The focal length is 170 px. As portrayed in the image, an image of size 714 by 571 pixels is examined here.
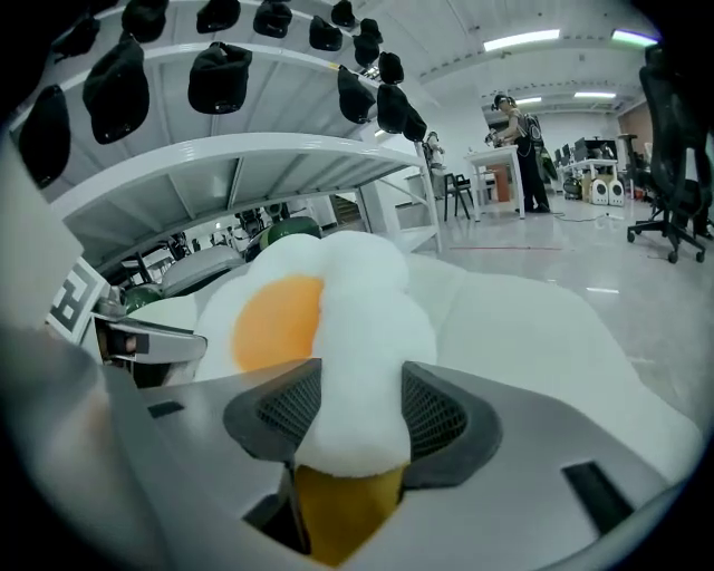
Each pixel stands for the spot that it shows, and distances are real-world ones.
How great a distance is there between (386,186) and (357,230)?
1.479 feet

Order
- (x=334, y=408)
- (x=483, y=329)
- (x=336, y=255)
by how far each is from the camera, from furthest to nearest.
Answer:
(x=336, y=255) → (x=483, y=329) → (x=334, y=408)

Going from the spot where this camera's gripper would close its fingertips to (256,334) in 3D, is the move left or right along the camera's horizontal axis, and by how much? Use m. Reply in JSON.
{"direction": "left", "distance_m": 0.097}

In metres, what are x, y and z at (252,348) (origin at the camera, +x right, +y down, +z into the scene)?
(-0.100, 0.064, 0.136)

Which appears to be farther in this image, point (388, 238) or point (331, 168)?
point (388, 238)

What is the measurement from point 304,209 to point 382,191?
228.4 cm

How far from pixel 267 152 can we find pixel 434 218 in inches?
38.75

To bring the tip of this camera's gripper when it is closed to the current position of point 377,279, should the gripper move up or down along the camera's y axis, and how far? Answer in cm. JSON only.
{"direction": "up", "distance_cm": 5.4}

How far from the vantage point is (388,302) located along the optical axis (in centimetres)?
13.1

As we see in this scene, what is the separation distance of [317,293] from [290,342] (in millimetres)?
58

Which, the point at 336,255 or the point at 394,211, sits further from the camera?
the point at 394,211

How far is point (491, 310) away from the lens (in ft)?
0.470

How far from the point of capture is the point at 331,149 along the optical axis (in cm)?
44.2

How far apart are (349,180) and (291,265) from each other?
1041 millimetres

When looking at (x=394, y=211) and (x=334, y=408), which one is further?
(x=394, y=211)

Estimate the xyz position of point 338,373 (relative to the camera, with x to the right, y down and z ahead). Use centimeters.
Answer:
(-1.4, 6.2, 10.5)

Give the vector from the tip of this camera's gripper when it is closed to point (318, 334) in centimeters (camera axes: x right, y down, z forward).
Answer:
(-2.6, -0.9, 2.6)

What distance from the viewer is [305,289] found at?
187 mm

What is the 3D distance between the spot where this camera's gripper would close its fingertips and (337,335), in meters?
0.020

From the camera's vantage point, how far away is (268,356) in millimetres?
132

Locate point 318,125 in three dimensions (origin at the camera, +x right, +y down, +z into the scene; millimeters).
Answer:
(-258, -980, 832)

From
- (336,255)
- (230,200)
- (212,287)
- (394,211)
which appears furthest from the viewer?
(394,211)

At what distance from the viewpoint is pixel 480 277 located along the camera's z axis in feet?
0.648

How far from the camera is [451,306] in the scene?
0.538 ft

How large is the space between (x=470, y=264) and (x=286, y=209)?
297.8 centimetres

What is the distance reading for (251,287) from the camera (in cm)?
20.9

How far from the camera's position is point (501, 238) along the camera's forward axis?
39.18 inches
